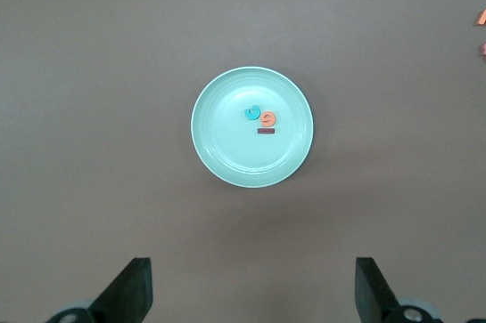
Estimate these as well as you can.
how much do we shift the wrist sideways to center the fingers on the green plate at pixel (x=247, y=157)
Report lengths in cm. 3.9 centimetres left
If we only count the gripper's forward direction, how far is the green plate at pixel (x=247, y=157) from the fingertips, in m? 0.417 metres
